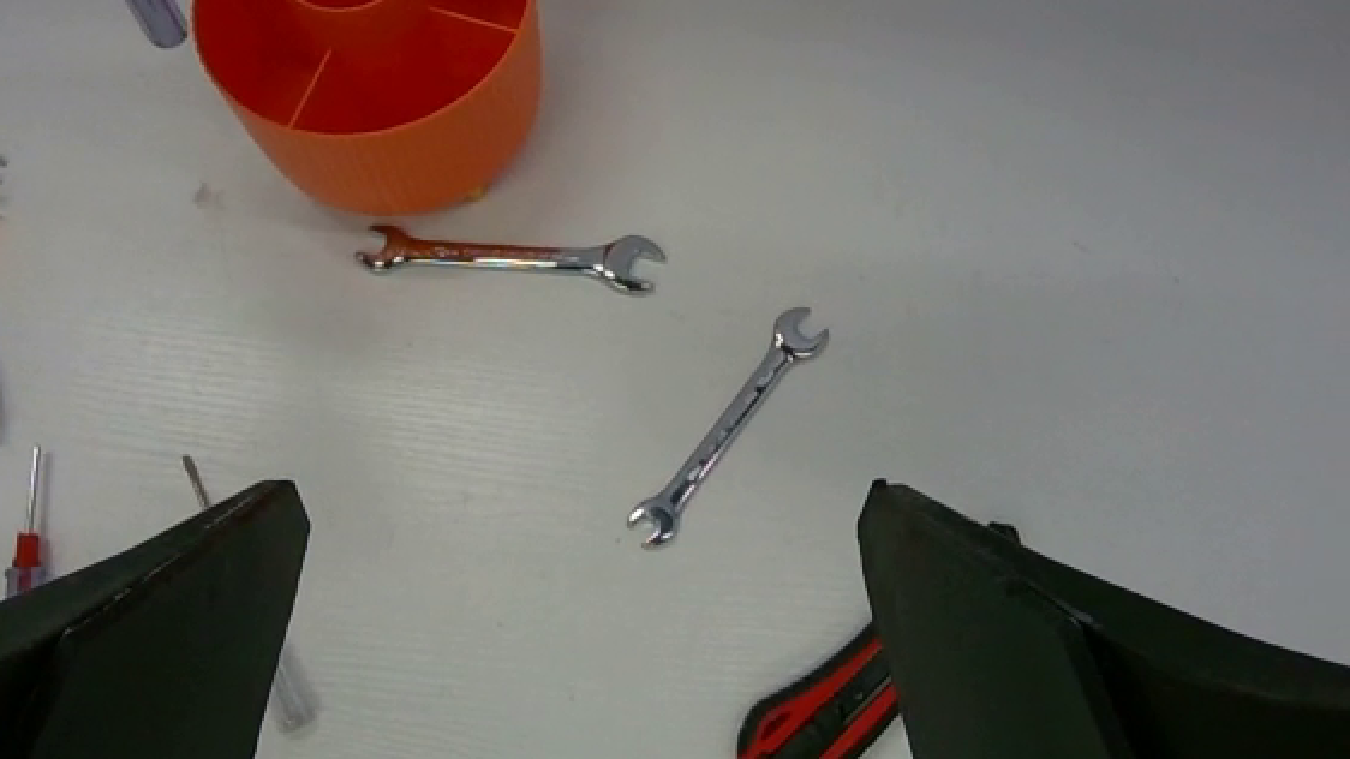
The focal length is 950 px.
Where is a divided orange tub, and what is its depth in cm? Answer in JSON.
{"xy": [368, 27], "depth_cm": 38.3}
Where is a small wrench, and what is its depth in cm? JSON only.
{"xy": [789, 344], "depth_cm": 44.3}
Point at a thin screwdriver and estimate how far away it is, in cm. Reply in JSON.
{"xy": [303, 712], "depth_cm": 40.2}
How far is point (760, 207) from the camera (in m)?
0.468
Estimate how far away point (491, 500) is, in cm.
42.7
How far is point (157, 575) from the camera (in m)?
0.101
